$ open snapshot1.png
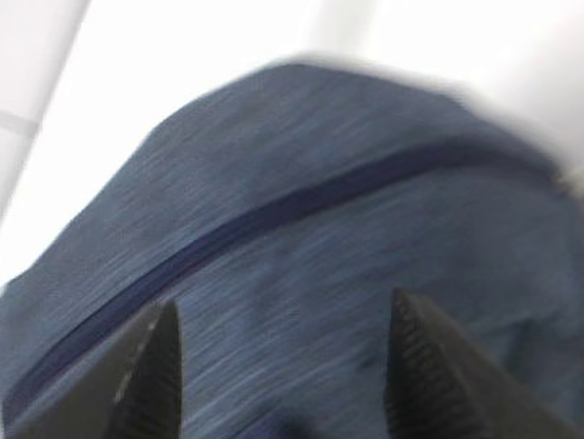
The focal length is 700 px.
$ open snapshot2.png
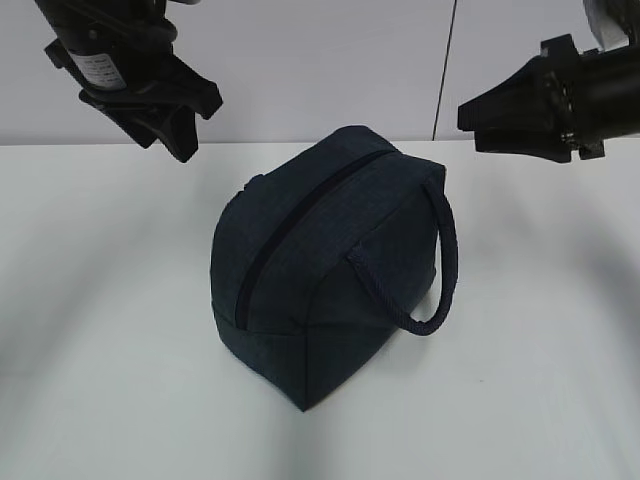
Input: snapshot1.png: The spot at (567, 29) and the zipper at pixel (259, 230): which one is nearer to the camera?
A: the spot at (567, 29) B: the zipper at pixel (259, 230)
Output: B
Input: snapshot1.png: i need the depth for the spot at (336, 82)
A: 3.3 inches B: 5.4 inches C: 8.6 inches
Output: C
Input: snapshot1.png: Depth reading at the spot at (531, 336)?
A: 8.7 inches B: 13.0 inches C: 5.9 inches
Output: A
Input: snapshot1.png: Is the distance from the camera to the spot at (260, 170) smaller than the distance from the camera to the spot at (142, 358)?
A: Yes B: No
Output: B
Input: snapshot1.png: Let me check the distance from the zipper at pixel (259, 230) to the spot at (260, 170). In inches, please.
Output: 0.7 inches
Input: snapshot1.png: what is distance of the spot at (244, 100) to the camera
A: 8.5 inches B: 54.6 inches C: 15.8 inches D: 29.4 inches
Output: A
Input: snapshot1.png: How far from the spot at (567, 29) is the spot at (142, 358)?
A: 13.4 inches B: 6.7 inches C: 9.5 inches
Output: A
